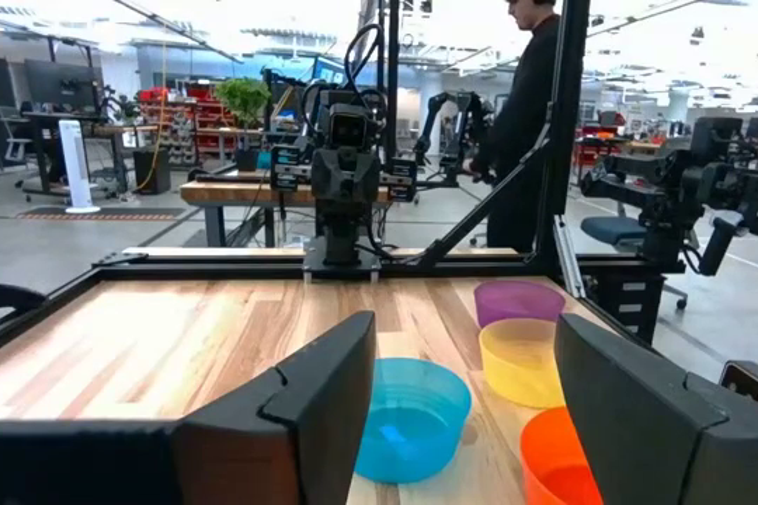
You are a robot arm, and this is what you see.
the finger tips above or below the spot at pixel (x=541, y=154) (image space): below
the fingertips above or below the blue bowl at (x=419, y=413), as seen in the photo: above
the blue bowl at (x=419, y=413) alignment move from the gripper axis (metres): left by 0.02, then down by 0.22
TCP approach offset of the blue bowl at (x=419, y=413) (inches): 9
